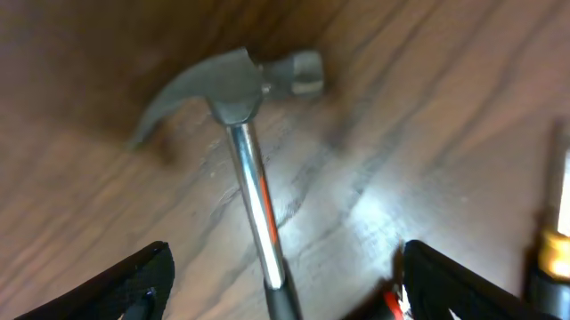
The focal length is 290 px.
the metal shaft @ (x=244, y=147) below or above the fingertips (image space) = above
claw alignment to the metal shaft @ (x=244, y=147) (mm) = 14 to the left, then 30 up
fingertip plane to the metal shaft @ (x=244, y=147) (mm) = 28
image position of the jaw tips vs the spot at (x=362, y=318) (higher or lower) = higher
